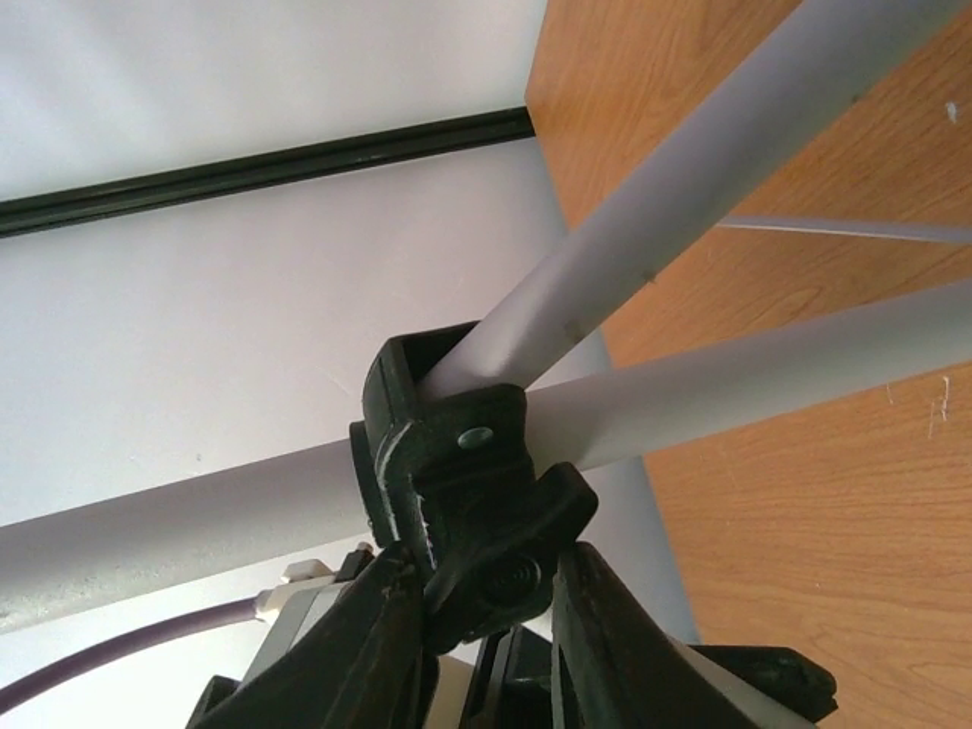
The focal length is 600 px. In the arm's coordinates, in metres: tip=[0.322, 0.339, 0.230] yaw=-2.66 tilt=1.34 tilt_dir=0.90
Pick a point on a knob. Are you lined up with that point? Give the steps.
Knob: pixel (509, 585)
Where the gripper would land, going straight down: (494, 563)
Error right in the picture ≈ 0.005 m
Error up in the picture ≈ 0.006 m (as if seen from straight overhead; perspective puts the point's pixel below the landing spot)
Picture right, in the arm's axes = (cos(yaw), sin(yaw)) = (cos(-2.66), sin(-2.66)) = (-0.886, -0.463)
Picture up, in the arm's axes = (-sin(yaw), cos(yaw)) = (0.463, -0.886)
Move = error right × picture right + error up × picture up = 0.005 × (-0.886, -0.463) + 0.006 × (0.463, -0.886) = (-0.002, -0.008) m
Target = tip + move = (0.322, 0.339) + (-0.002, -0.008) = (0.320, 0.331) m
Length of the move = √((-0.002)² + (-0.008)²) = 0.008 m
Lined up (within 0.02 m)? 0.008 < 0.02, so yes
